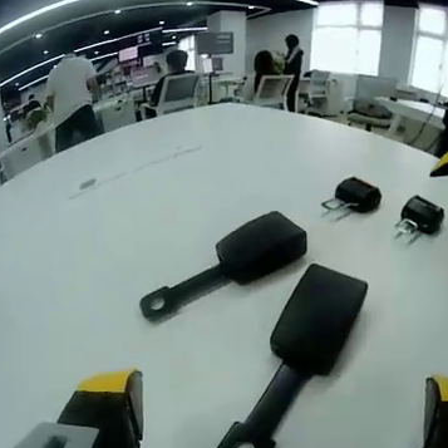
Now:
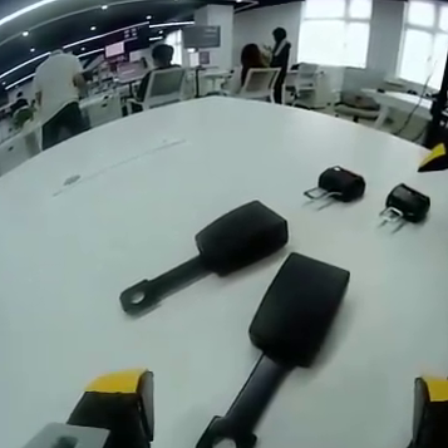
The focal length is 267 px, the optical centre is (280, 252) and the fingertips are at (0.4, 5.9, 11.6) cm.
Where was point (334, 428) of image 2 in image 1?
[351, 434]
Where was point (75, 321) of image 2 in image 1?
[92, 326]
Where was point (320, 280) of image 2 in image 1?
[339, 291]
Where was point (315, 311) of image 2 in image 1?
[333, 321]
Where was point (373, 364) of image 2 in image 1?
[388, 373]
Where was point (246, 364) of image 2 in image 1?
[266, 372]
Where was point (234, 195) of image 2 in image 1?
[251, 204]
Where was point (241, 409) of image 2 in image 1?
[261, 415]
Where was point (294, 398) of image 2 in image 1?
[312, 405]
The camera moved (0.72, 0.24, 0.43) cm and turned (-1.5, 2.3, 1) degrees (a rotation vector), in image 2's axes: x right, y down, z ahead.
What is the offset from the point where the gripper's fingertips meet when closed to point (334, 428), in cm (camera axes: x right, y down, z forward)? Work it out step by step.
In image 1: (351, 434)
Lens distortion: too large to triangulate
Depth by eye ≈ 12.9 cm
Right of the camera ≈ 3.1 cm
Down from the camera ≈ 10.3 cm
From the fingertips = (right, down, depth) - fingertips = (3.1, 10.3, 12.9) - (0.4, 5.9, 11.6) = (2.7, 4.4, 1.3) cm
Would the fingertips close on that exact spot? no
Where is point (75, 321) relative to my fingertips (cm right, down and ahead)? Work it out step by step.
In image 1: (92, 326)
Lens distortion: too large to triangulate
Depth by eye ≈ 16.5 cm
Right of the camera ≈ -16.7 cm
Down from the camera ≈ 5.7 cm
From the fingertips = (right, down, depth) - fingertips = (-16.7, 5.7, 16.5) - (0.4, 5.9, 11.6) = (-17.1, -0.2, 4.9) cm
Would the fingertips close on that exact spot? no
